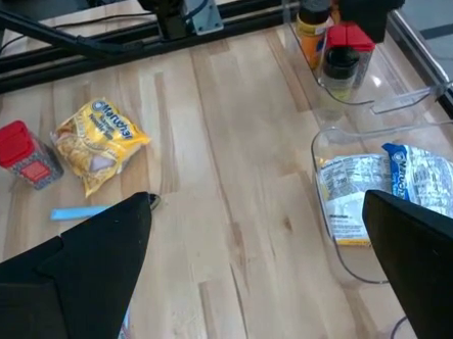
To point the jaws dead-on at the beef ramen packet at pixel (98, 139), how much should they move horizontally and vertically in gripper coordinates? left: 0.206 m, down: 0.093 m
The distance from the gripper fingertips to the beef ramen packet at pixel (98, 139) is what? 0.424 m
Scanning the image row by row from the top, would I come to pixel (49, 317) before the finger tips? no
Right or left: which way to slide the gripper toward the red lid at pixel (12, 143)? left
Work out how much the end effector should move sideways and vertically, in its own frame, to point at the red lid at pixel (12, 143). left: 0.304 m, down: 0.086 m
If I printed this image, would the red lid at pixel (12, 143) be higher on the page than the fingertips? yes
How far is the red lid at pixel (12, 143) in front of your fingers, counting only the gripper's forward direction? 0.318 m
